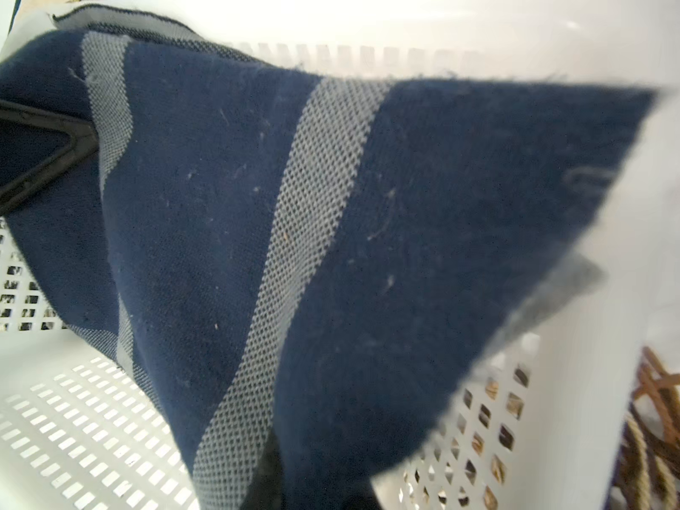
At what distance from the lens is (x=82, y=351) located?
235 mm

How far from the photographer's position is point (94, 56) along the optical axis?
0.396ft

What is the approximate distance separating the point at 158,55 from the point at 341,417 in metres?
0.147

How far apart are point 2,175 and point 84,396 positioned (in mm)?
159

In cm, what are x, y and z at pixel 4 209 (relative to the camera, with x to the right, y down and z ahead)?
(-17.6, -2.2, 13.3)

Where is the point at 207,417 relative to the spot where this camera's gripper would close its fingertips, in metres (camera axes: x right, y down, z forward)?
(-0.040, 0.005, 0.005)

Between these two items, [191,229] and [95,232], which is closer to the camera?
[191,229]

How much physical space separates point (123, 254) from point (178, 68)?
8.0 cm

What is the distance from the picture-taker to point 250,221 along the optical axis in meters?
0.099

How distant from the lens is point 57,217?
0.491ft

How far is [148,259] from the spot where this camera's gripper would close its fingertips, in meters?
0.093

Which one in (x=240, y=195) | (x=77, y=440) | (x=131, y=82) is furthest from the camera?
(x=77, y=440)

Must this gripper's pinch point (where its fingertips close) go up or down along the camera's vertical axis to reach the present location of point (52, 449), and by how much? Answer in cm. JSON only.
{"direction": "down", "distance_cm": 6.4}

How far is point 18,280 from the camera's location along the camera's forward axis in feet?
0.664

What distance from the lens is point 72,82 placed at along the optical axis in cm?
12.5

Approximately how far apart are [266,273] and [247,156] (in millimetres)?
39

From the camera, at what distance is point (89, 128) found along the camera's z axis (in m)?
0.127

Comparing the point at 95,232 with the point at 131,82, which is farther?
the point at 95,232

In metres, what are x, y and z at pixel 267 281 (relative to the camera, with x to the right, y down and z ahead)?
(-0.026, 0.009, 0.100)

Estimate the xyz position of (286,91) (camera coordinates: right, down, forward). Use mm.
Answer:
(-17, -48, 88)

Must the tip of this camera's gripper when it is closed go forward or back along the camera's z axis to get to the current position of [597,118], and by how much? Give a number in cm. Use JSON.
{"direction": "back", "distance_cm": 3.9}

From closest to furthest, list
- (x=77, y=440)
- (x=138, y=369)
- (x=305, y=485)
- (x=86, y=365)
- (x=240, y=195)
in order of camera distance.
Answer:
(x=305, y=485) < (x=240, y=195) < (x=138, y=369) < (x=77, y=440) < (x=86, y=365)

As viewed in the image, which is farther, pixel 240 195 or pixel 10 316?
pixel 10 316

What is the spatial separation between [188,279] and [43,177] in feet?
0.328

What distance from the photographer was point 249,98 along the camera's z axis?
9.5cm

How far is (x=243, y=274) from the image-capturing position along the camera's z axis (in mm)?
104

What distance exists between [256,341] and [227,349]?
0.045 feet
